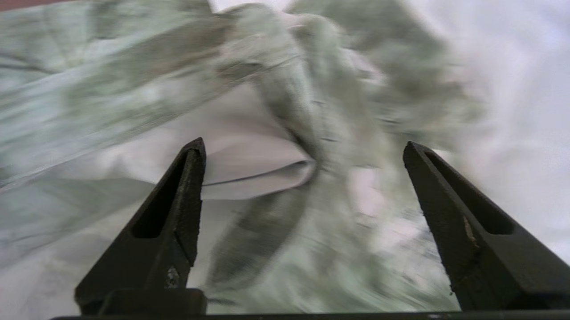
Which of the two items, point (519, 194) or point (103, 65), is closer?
point (103, 65)

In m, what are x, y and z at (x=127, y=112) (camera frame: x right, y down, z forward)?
(-0.071, -0.023, 0.130)

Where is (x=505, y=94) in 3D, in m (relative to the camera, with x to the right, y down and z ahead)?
(0.157, -0.048, 0.200)

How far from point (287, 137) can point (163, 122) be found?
59 millimetres

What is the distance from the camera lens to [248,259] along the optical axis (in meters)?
0.145

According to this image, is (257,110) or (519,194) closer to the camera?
(257,110)

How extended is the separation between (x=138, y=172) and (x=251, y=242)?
0.210 ft

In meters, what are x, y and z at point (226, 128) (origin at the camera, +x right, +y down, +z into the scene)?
(-0.028, -0.016, 0.136)

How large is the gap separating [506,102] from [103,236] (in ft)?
0.864

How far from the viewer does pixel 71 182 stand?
0.126 m

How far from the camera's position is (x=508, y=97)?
0.658 feet

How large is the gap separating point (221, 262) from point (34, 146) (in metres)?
0.097

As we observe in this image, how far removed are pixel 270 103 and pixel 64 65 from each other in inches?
3.61

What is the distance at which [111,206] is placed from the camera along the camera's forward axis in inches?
5.28

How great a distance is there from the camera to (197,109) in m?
0.137

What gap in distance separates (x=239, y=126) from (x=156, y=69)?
0.152ft

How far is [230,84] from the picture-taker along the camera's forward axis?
14.0cm

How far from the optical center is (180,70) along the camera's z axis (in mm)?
135

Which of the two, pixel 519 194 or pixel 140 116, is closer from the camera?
pixel 140 116

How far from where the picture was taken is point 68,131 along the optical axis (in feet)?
0.409

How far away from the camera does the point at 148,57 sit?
13.2 cm
